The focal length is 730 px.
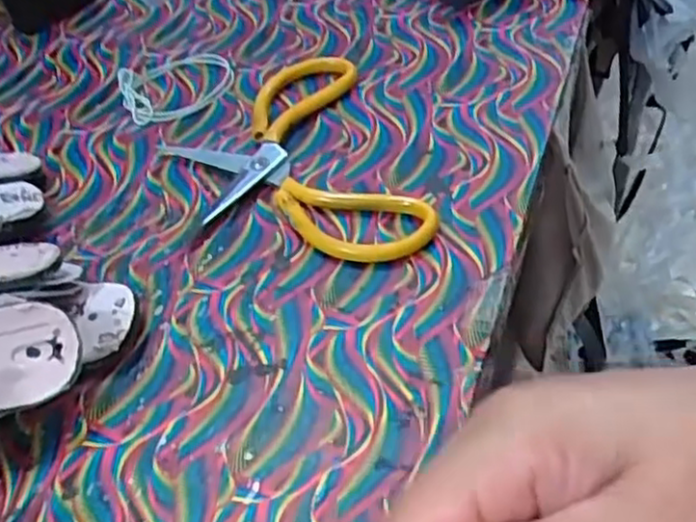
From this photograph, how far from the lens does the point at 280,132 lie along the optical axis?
48.4 cm

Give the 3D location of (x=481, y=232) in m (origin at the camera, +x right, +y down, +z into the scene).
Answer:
(0.077, -0.016, 0.421)

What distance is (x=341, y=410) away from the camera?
1.154 ft

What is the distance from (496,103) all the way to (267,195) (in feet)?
0.57

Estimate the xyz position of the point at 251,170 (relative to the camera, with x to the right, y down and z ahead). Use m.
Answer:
(-0.061, -0.057, 0.461)

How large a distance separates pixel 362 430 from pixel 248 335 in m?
0.08

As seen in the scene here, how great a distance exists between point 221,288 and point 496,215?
0.547ft

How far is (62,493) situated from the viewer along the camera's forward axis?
1.097 feet

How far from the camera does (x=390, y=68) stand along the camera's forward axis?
540 mm

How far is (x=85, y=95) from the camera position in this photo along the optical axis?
0.55 meters

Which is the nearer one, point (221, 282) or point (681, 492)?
point (681, 492)

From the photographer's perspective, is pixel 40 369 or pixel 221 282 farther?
pixel 221 282

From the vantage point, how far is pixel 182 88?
546mm

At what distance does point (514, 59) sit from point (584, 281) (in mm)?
216

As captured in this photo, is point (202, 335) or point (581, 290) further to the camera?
point (581, 290)

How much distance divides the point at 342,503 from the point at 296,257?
15.0 cm

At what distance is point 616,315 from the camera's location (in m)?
1.20

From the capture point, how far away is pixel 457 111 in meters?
0.49

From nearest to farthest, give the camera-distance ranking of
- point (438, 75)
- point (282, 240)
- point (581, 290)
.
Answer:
1. point (282, 240)
2. point (438, 75)
3. point (581, 290)

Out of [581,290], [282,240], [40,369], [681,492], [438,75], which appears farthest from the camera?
[581,290]

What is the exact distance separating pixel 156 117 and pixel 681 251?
106.4cm

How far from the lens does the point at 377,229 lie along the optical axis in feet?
1.40

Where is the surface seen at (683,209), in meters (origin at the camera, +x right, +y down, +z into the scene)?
(0.612, -0.094, 1.333)
